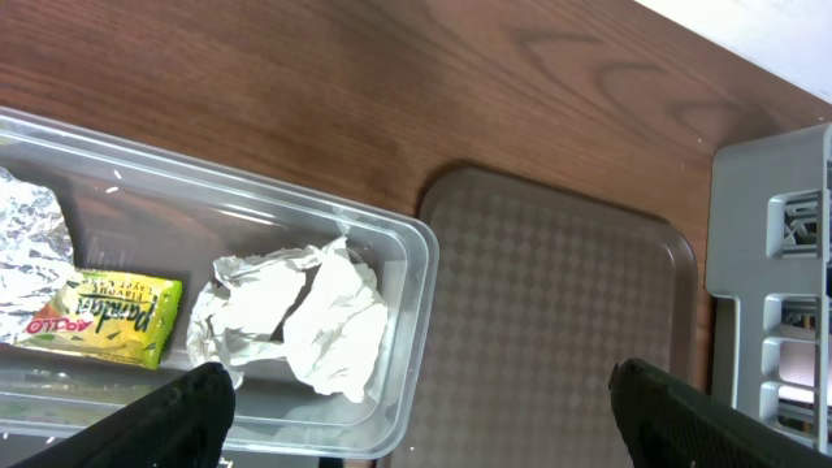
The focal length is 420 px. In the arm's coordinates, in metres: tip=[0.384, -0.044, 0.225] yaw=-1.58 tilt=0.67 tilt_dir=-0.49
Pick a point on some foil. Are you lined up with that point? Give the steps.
Foil: at (35, 242)
Spot straight below the gripper: (312, 320)
Gap right in the image ≈ -0.161 m
Gap up in the image ≈ 0.046 m
Image right, in the arm's axes = (cos(yaw), sin(yaw)) = (cos(-1.58), sin(-1.58)) = (-0.009, -1.000)
Image up, in the arm's axes = (-sin(yaw), cos(yaw)) = (1.000, -0.009)
Move = gap right * image right + gap up * image up = -0.161 * (-0.009, -1.000) + 0.046 * (1.000, -0.009) = (0.047, 0.161) m
Target = tip + move = (0.384, -0.044) + (0.047, 0.161) = (0.431, 0.117) m
Distance to move = sqrt(0.047^2 + 0.161^2) = 0.168 m
Lined up (within 0.02 m)? 0.168 >= 0.02, so no
